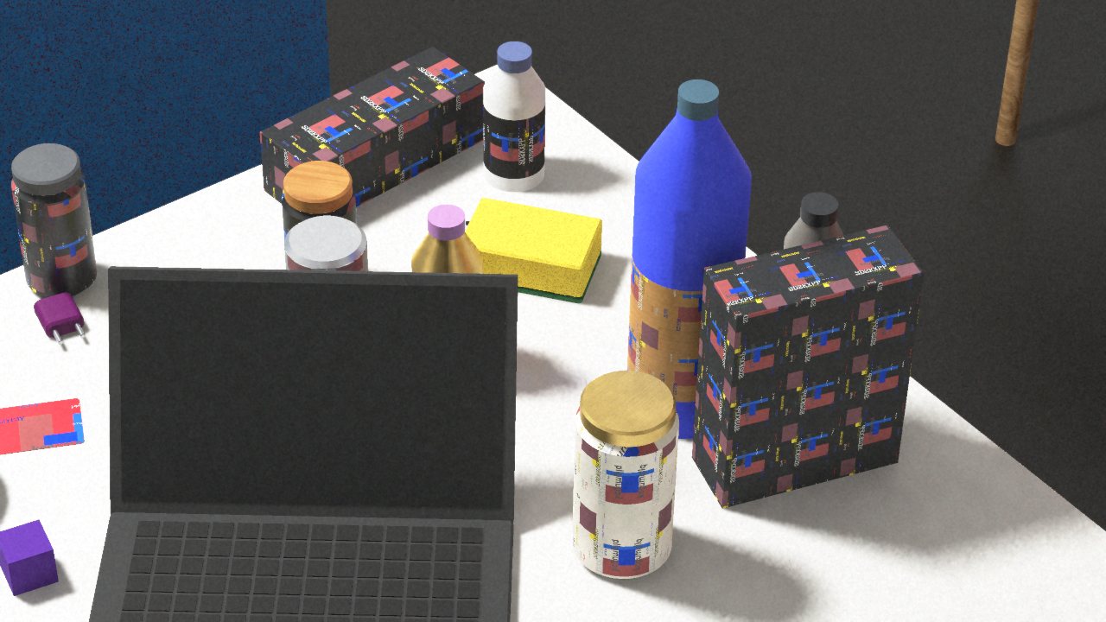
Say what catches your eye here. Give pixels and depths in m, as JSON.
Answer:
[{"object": "laptop", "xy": [309, 446], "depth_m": 2.009}, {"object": "bottle", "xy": [683, 239], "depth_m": 1.973}]

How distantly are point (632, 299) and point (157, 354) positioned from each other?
1.211 feet

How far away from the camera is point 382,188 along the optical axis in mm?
2337

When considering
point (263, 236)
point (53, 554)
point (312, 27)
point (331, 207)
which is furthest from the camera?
point (312, 27)

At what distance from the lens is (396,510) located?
201.7 cm

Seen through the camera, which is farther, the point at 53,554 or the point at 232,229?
the point at 232,229

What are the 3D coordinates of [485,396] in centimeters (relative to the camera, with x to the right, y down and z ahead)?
(-5.2, 6.5, 200.2)

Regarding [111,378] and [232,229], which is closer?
[111,378]

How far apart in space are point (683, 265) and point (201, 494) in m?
0.408

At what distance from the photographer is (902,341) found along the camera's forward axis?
6.557ft

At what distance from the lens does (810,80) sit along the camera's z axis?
11.968 feet

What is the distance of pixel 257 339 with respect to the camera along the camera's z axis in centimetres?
199.6

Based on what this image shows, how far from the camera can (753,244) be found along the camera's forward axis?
337.4 cm

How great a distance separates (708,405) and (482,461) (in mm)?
179

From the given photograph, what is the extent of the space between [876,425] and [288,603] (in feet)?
1.565

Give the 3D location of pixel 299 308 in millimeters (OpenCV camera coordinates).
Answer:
(-192, -2, 1992)

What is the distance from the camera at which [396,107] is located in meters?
2.327

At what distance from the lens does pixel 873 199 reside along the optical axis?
344.7 cm
